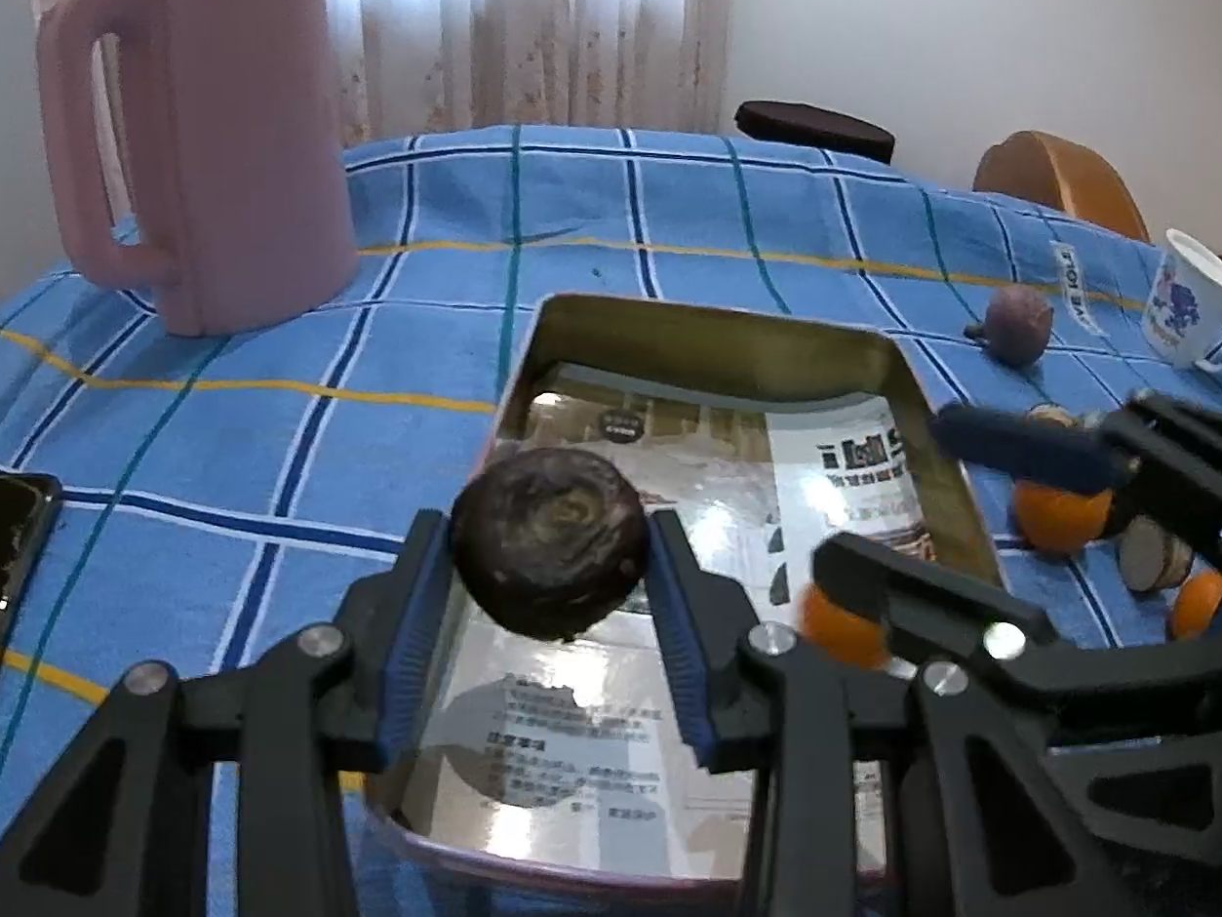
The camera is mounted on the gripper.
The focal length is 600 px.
<question>If the dark wrinkled passion fruit located at (551,554) and the pink jug swapped places, would the dark wrinkled passion fruit located at (551,554) look bigger to the camera afterward?
a) no
b) yes</question>
<answer>a</answer>
<question>When passing the purple fruit located at (1017,327) over to the pink jug, does the object travel rightward in the photo?
a) yes
b) no</question>
<answer>b</answer>
<question>In a left-right flipped copy of this picture, which side would the dark wrinkled passion fruit located at (551,554) be on relative to the pink jug, left or right?
a) left
b) right</question>
<answer>a</answer>
<question>In 'from the camera, the dark wrinkled passion fruit located at (551,554) is on the ___ of the purple fruit located at (1017,327)', which option is incorrect, right or left?
a) right
b) left</question>
<answer>a</answer>
<question>Leaving out the nearer of the dark wrinkled passion fruit located at (551,554) and the pink jug to the camera, is the dark wrinkled passion fruit located at (551,554) the one left?
a) yes
b) no</question>
<answer>b</answer>
